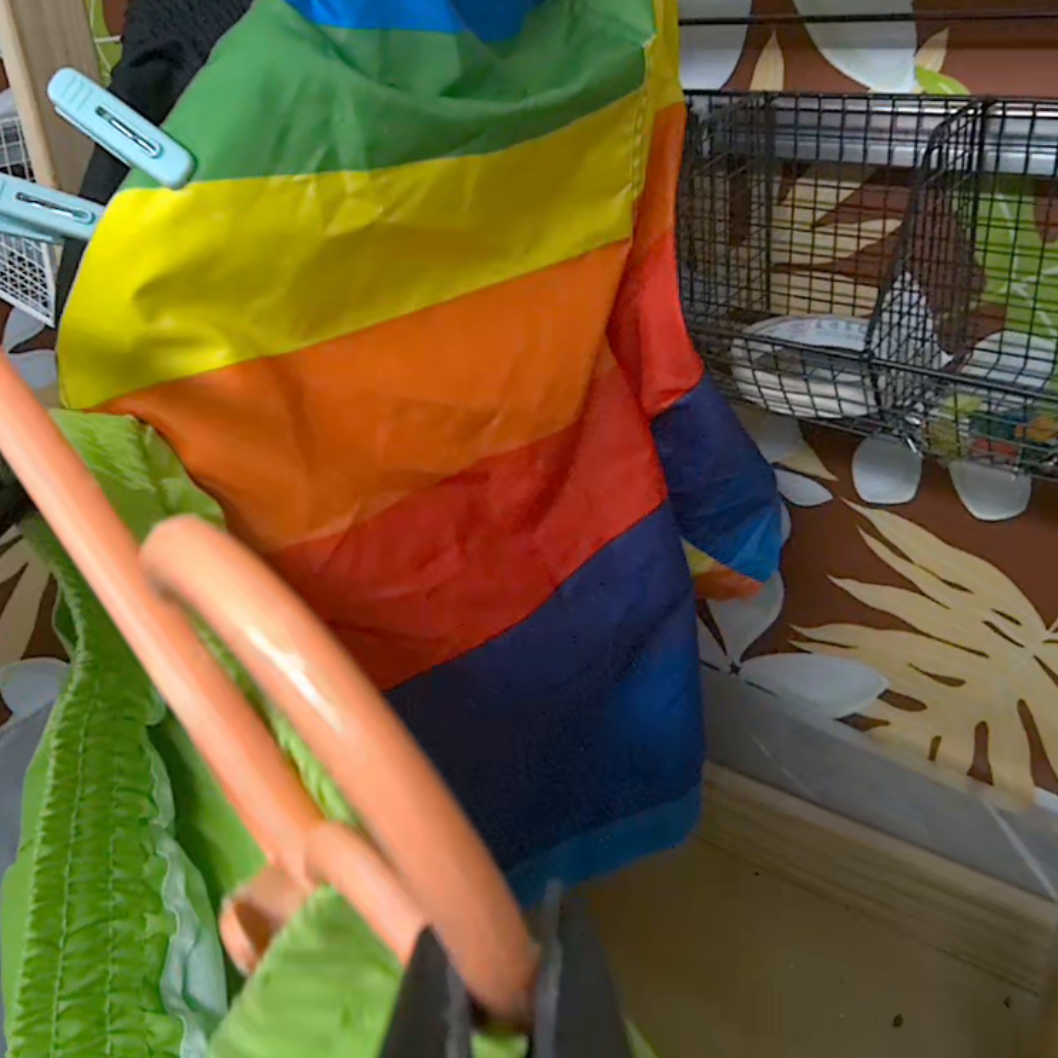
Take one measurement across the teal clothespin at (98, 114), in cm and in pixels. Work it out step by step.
Real size ≈ 4.5 cm
Edge pixels: (49, 79), (188, 179)
Apparent size = √((188 - 49)² + (179 - 79)²) = 171 px
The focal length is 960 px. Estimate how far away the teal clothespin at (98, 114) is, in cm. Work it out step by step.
Distance = focal length · real size / apparent size = 960 · 4.5 / 171 = 25.3 cm
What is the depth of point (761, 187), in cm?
58.6
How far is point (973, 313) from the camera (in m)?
0.538
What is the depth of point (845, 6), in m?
0.520
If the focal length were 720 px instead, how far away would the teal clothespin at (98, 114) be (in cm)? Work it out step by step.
Distance = focal length · real size / apparent size = 720 · 4.5 / 171 = 18.9 cm
